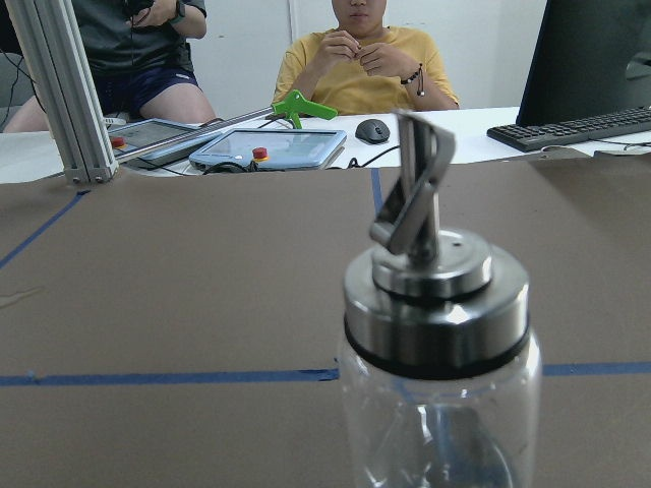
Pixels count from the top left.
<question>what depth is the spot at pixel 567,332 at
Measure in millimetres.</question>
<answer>350 millimetres</answer>
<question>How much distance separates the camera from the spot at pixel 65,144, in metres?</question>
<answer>0.637 metres</answer>
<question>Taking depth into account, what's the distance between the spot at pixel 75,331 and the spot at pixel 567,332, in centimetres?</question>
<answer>38.5 centimetres</answer>
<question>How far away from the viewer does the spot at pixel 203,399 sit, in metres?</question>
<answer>0.312 metres</answer>
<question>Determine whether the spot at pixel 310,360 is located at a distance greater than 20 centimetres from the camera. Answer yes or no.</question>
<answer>yes</answer>
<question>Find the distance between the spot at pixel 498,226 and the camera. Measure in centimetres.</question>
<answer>49.8 centimetres</answer>
